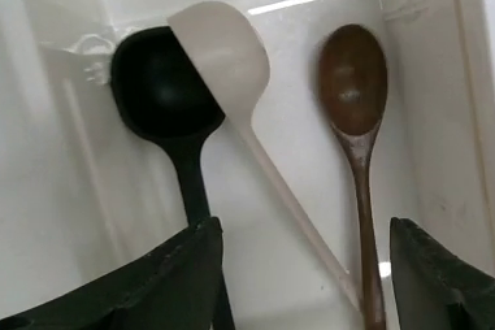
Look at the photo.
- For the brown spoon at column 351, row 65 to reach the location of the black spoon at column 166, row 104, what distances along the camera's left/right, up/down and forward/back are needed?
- Left 7.6 cm, down 1.9 cm, back 1.4 cm
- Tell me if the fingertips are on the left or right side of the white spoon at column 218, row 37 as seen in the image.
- Right
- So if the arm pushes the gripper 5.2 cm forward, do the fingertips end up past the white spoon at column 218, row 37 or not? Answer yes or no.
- No
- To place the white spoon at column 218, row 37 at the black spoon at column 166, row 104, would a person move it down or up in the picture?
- Down
